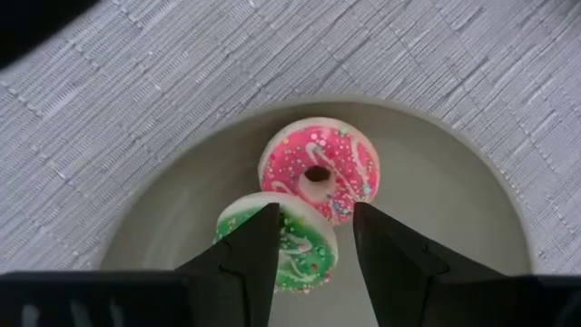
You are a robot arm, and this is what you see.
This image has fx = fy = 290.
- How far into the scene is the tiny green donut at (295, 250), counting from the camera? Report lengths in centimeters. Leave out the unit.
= 10.9
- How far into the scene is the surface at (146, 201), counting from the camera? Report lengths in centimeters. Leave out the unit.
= 13.3
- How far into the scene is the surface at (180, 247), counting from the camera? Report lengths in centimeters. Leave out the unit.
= 13.5
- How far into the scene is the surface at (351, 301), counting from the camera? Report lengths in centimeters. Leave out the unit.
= 14.8
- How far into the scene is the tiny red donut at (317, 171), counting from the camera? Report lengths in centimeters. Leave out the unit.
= 11.8
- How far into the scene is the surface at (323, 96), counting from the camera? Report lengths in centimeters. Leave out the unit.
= 14.2
